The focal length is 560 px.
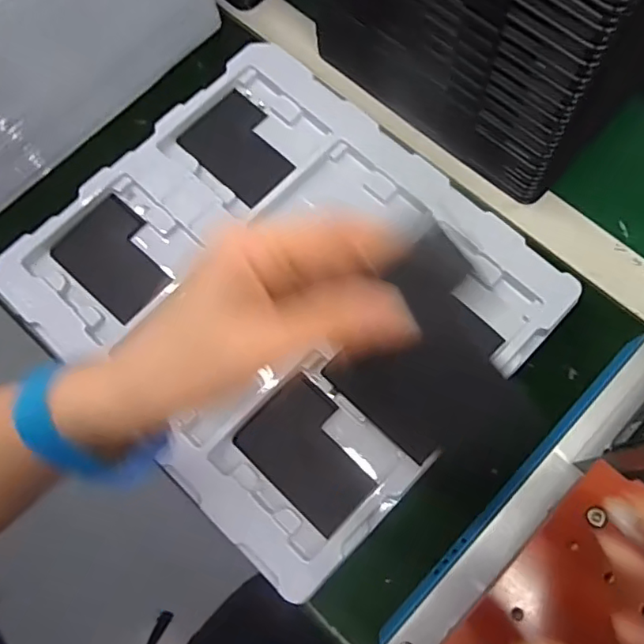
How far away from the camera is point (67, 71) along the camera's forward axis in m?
0.427

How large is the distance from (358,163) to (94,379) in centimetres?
27.3

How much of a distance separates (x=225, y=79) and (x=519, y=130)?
229 mm

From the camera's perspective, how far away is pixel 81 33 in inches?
16.35

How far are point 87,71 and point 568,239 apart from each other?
37.7 centimetres

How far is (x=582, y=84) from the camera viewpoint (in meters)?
0.313

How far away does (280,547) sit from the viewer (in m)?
0.342

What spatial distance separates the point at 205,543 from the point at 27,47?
0.404 metres

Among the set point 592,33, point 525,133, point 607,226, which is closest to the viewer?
point 592,33

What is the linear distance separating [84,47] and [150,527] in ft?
1.197

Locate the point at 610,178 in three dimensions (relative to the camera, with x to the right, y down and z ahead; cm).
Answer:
(22.2, -11.0, 42.4)

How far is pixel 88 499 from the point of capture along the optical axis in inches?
15.82

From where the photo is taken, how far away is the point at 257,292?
0.708 feet

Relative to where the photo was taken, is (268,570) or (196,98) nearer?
(268,570)

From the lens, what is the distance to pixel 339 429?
369 mm

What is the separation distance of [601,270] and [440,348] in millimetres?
135

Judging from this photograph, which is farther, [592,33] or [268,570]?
[268,570]

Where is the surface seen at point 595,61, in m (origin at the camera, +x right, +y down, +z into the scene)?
(0.146, -0.139, 0.298)

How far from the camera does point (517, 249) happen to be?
0.386m

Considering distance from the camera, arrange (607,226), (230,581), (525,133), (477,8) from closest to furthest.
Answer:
1. (477,8)
2. (525,133)
3. (607,226)
4. (230,581)

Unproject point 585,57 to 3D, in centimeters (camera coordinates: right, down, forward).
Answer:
(14.1, -14.1, 29.9)

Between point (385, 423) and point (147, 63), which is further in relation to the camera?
point (147, 63)

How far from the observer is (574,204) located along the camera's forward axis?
0.418 m
